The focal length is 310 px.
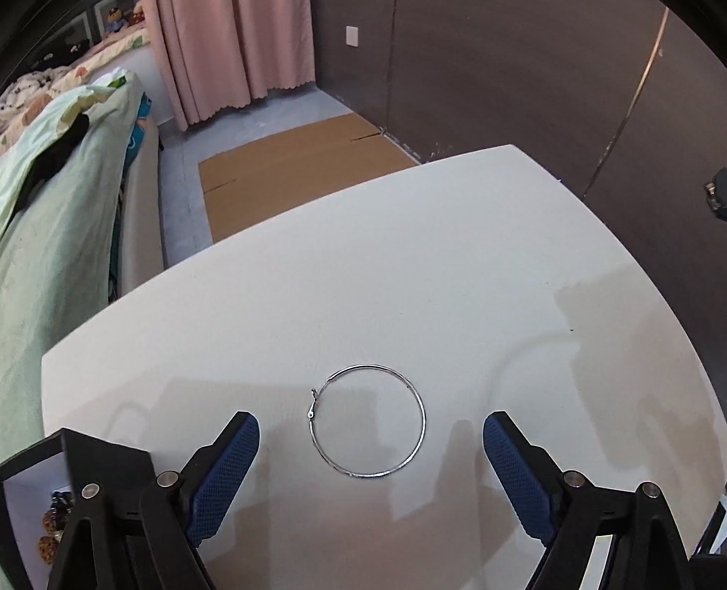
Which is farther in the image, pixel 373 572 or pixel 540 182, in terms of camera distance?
pixel 540 182

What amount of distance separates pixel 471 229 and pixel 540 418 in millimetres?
116

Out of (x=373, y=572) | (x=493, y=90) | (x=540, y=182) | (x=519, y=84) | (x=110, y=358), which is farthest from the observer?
(x=493, y=90)

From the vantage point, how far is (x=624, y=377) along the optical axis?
0.13 metres

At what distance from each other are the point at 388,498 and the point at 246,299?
4.61 inches

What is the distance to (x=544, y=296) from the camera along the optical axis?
155mm

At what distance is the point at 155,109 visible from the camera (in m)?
0.95

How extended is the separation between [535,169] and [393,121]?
89.4 cm

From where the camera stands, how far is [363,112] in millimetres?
1093

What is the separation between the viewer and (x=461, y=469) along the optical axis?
11.0cm

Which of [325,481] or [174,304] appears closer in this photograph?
[325,481]

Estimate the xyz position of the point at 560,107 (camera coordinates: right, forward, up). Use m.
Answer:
(0.371, 0.421, 0.377)

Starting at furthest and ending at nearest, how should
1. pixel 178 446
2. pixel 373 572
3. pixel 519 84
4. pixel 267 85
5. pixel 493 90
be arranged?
pixel 267 85 → pixel 493 90 → pixel 519 84 → pixel 178 446 → pixel 373 572

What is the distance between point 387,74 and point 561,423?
108.3cm

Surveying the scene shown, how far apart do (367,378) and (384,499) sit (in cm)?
5.3

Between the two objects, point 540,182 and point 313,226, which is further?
point 540,182

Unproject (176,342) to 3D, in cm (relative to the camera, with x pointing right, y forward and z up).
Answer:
(-9.8, 13.9, -2.2)

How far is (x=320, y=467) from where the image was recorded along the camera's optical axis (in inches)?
4.36

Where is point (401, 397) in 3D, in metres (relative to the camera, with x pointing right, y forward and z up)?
(0.016, 0.127, -0.044)

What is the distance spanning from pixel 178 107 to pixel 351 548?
59.95 inches

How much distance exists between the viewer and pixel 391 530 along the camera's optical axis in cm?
9.6

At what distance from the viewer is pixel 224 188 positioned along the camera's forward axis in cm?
88.6

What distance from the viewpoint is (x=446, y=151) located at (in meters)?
0.80
